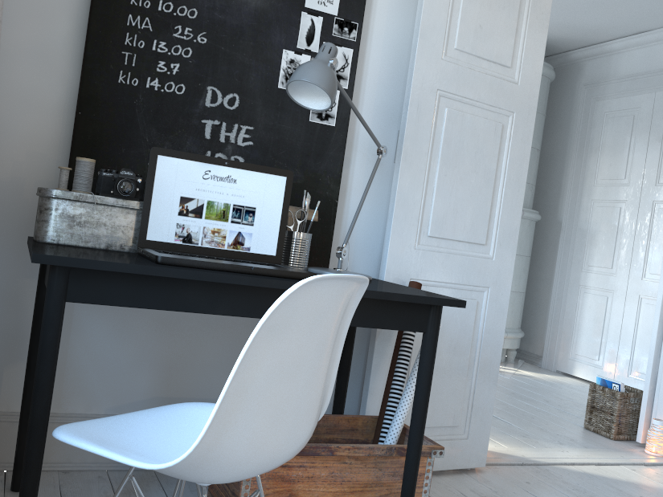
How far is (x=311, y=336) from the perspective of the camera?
4.24ft

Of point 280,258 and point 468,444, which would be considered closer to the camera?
point 280,258

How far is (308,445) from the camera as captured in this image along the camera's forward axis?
205cm

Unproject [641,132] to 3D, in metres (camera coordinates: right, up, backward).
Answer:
(2.41, 0.91, -5.58)

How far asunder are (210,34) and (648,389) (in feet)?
9.64

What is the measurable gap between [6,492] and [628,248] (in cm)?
481

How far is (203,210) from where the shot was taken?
83.1 inches

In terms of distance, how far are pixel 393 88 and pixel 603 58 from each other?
4.07m

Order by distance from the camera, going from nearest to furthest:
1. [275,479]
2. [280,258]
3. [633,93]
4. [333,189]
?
[275,479], [280,258], [333,189], [633,93]

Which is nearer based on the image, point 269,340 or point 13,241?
point 269,340

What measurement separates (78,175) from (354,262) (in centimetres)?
111

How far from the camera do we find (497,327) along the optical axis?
295cm

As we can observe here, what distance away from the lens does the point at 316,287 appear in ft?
4.07

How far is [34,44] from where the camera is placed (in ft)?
7.35

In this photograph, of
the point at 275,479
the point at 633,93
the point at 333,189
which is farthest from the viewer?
the point at 633,93

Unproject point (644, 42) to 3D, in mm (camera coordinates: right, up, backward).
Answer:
(2472, 1630, -5650)

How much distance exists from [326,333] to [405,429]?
47.1 inches

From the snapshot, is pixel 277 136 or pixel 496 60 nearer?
pixel 277 136

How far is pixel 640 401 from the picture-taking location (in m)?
3.98

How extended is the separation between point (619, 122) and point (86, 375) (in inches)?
192

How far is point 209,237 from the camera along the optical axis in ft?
6.97

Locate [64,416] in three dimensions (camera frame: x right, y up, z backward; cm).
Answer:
(-89, -56, -236)

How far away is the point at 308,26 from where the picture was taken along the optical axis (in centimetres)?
255
